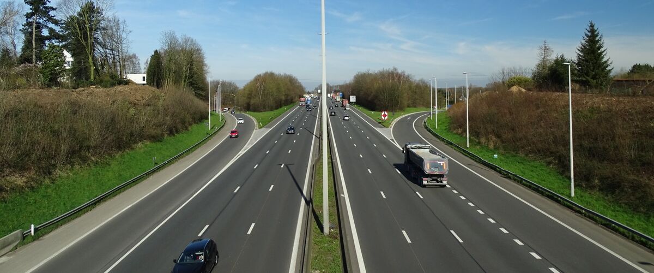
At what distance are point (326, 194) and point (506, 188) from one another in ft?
52.1

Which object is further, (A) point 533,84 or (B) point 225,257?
(A) point 533,84

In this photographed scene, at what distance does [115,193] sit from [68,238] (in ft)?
27.6

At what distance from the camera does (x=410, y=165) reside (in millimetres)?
30672

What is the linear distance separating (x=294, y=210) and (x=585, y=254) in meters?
13.8

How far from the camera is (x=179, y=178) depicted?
103ft

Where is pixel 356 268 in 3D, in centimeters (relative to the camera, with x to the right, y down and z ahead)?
(109, 481, 1385)

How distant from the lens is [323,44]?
1733cm

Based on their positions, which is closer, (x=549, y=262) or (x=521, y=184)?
(x=549, y=262)

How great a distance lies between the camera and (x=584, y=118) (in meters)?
34.8

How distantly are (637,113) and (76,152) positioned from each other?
45.2 metres

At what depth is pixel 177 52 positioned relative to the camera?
3049 inches

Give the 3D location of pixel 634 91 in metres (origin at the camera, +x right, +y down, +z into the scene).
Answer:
(31.39, -4.59, 38.66)

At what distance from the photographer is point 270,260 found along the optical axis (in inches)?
574

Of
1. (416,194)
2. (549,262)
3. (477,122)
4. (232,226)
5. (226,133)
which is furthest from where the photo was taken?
(226,133)

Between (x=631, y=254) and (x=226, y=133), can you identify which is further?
(x=226, y=133)

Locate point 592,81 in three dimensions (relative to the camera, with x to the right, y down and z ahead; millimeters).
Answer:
(34643, -7228, 49500)

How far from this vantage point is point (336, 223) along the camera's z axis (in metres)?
19.0

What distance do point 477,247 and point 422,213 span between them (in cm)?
503

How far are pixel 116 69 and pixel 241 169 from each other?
4901 cm

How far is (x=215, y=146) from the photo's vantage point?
4872cm

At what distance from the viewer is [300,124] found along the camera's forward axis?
75.9 meters

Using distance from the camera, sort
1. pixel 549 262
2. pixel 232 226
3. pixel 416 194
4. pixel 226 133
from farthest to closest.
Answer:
1. pixel 226 133
2. pixel 416 194
3. pixel 232 226
4. pixel 549 262
